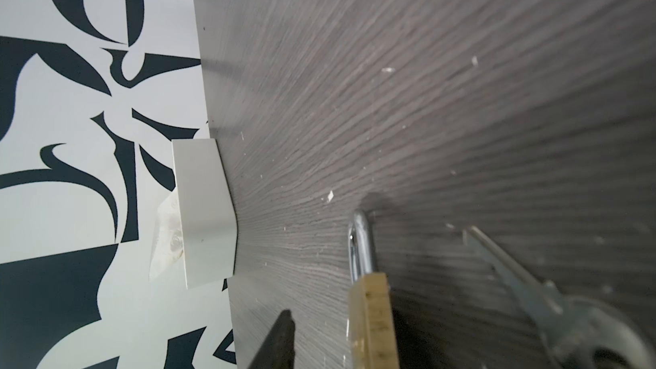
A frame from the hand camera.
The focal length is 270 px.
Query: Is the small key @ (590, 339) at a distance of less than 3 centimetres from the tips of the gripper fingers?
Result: no
